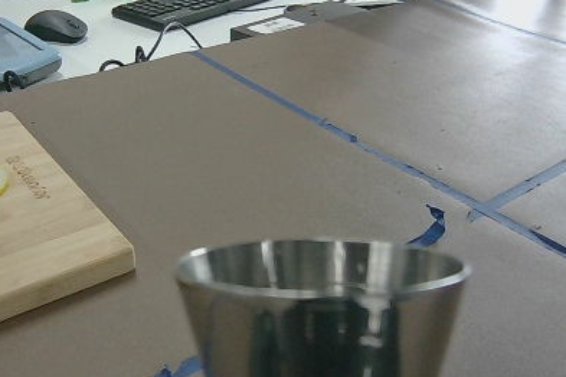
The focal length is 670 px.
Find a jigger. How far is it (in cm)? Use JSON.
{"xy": [323, 334], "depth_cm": 9.9}
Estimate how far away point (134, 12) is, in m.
1.186
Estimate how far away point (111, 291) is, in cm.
40.0
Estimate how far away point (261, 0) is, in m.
1.320
